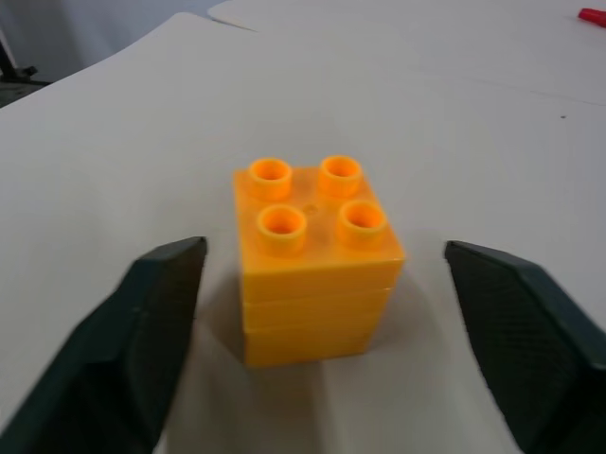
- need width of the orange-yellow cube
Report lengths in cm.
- 3.4 centimeters
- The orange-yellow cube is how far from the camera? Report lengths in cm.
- 7.5 centimeters
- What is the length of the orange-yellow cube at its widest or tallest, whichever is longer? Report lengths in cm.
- 5.0 centimeters
